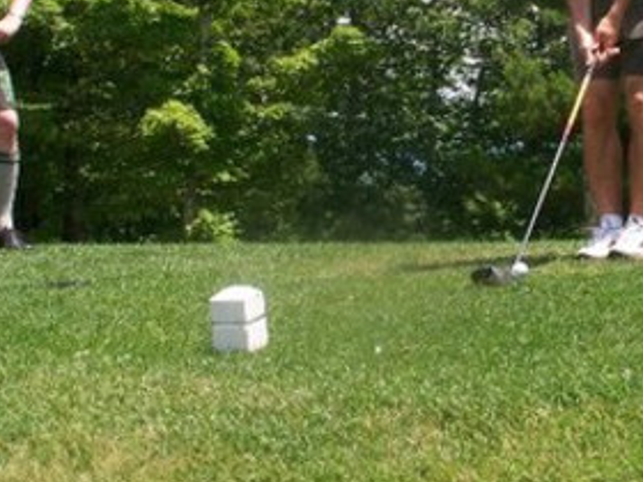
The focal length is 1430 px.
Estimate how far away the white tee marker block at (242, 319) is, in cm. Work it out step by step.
Opposite edges: (239, 284), (239, 353)
True size ≈ 23.1 cm
Size in the image = 353 - 284 = 69 px
Distance = focal length * true size / size in the image = 1430 * 23.1 / 69 = 478.7 cm
